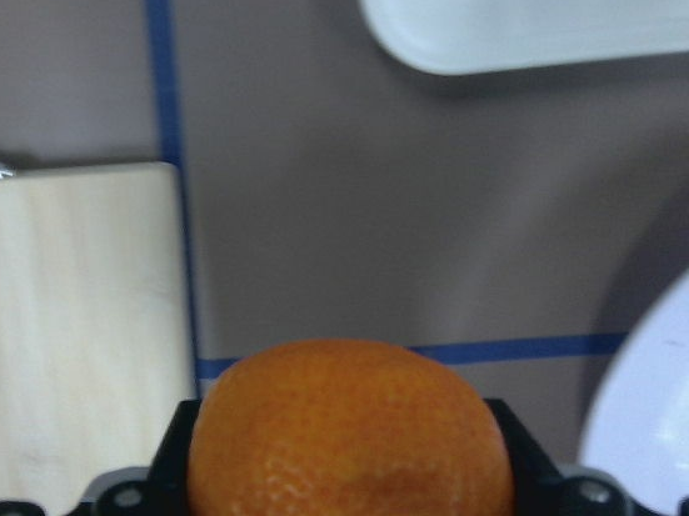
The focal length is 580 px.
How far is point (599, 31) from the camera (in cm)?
20.9
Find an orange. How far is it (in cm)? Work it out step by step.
Pixel: (326, 427)
Endpoints: (195, 427), (497, 427)
Span in the image = 497 − 195 = 302 px
Actual span ≈ 6.8 cm
Distance = focal length × actual span / span in the image = 580 × 6.8 / 302 = 13.1 cm
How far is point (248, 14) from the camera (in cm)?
21.0
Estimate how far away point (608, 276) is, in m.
0.23
